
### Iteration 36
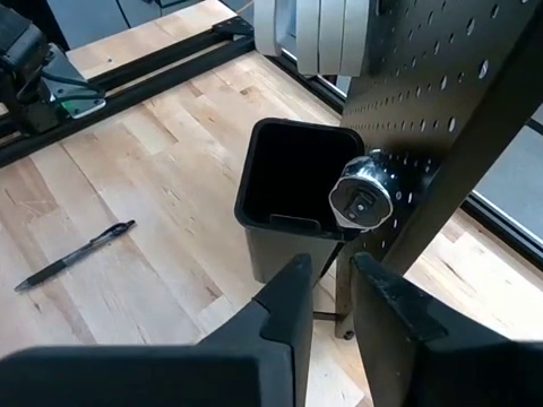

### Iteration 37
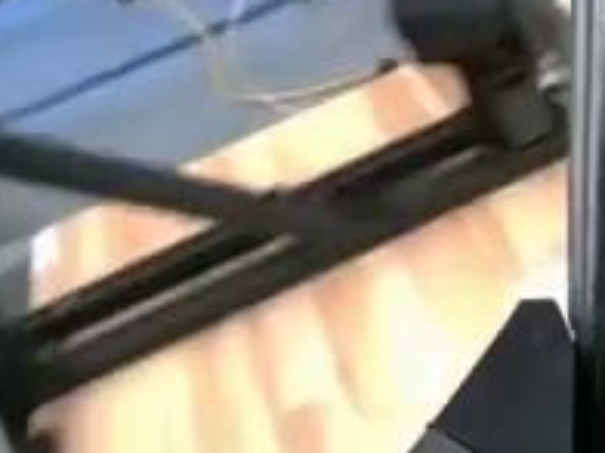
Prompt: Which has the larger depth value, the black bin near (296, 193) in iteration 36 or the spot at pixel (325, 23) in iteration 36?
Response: the black bin near (296, 193) in iteration 36

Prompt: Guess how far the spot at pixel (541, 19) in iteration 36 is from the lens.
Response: 94 millimeters

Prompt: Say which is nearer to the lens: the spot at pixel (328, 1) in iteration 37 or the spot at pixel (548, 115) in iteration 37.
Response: the spot at pixel (548, 115) in iteration 37

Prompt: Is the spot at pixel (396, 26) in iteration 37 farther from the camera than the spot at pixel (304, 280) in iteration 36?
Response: yes

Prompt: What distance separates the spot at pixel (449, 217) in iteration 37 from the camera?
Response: 651 millimeters

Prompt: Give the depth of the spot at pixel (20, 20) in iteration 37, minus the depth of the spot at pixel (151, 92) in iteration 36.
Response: 2668 millimeters

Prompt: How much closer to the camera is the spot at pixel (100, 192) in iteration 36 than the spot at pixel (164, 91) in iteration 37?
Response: 2111 millimeters

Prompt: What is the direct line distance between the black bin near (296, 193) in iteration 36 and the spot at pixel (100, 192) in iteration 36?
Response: 286 millimeters

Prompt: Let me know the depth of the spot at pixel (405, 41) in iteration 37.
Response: 591 millimeters

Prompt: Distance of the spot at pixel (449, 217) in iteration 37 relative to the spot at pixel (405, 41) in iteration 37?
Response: 125 millimeters

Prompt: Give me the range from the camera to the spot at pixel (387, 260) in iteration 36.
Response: 201 millimeters

